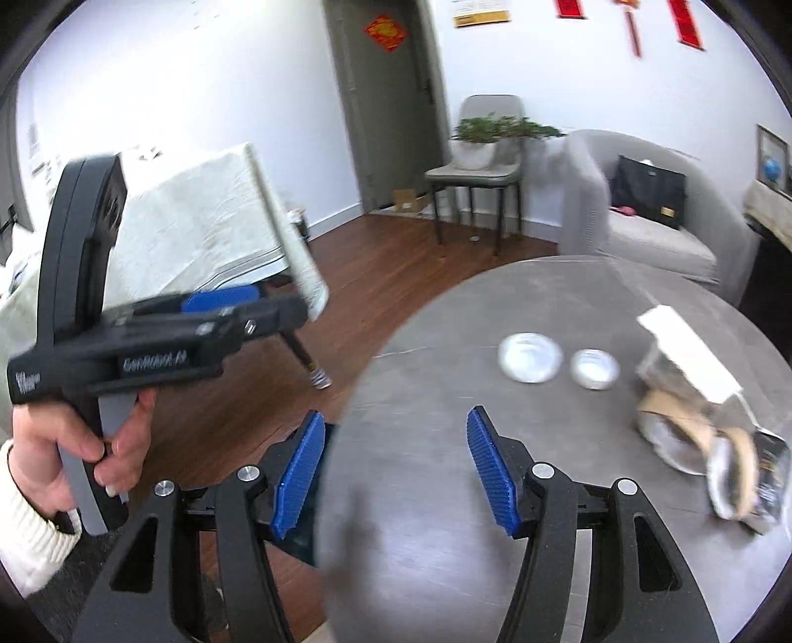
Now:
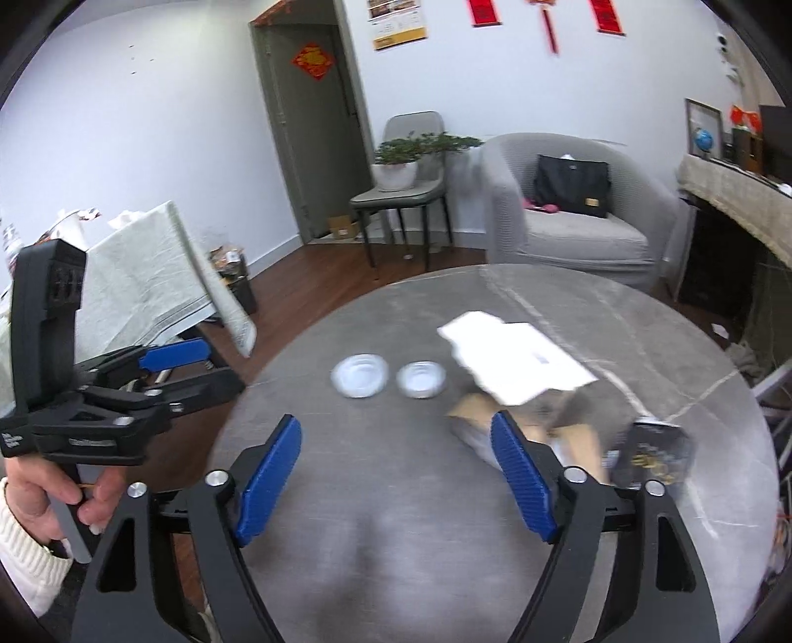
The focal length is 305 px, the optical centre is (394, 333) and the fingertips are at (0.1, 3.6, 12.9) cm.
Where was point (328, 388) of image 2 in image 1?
[490, 368]
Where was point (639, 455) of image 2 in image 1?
[764, 460]
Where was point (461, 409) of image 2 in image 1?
[652, 403]
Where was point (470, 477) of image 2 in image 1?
[650, 477]
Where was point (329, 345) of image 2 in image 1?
[474, 318]
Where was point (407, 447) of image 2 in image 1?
[592, 442]
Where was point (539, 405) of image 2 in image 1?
[708, 408]
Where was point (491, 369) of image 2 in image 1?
[693, 369]
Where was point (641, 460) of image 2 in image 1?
[766, 464]
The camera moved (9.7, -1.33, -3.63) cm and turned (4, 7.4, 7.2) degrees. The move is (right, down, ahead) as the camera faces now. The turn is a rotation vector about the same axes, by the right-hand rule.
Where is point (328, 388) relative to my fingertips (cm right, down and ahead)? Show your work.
In image 1: (490, 368)
Lens distortion: small
Corrected for the turn = (490, 368) rotated by (-4, -7.4, -7.2) degrees = (454, 379)
Shift in x = 454 − 328 = 126 px
Pixels from centre = 454 − 394 = 60 px
Depth = (focal length × move right − pixels from centre × move ahead) ÷ shift = (305 × 9.7 − 60 × (-3.63)) ÷ 126 = (2958.5 − (-217.8)) ÷ 126 = 3176.3 ÷ 126 = 25.2 cm
Right of the camera ≈ -5.7 cm
Down from the camera ≈ 4.7 cm
Offset = (right, down, depth) − fingertips = (-5.7, 4.7, 25.2) − (0.1, 3.6, 12.9) = (-5.8, 1.1, 12.3) cm
Between the fingers? no
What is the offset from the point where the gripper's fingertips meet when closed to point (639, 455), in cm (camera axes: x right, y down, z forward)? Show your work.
In image 1: (764, 460)
Lens distortion: too large to triangulate
Depth ≈ 12.1 cm
Right of the camera ≈ 14.0 cm
Down from the camera ≈ 7.0 cm
Offset = (right, down, depth) − fingertips = (14.0, 7.0, 12.1) − (0.1, 3.6, 12.9) = (13.9, 3.4, -0.8) cm
Between the fingers? no
